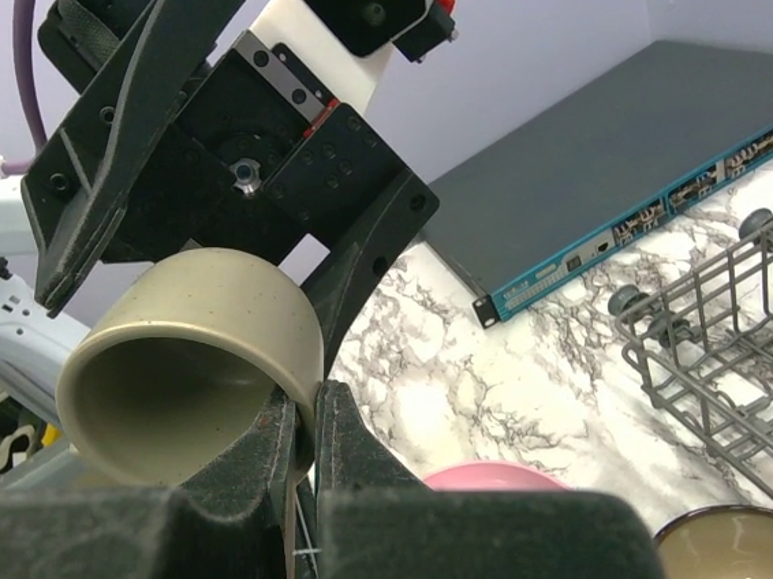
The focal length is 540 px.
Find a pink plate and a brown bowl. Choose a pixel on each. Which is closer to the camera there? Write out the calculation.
Pink plate: pixel (474, 477), depth ≈ 40.6 cm
Brown bowl: pixel (716, 549), depth ≈ 32.6 cm
Depths: 32.6 < 40.6
Answer: brown bowl
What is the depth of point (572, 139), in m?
0.701
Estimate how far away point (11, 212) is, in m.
0.347
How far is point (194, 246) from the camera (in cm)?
22.2
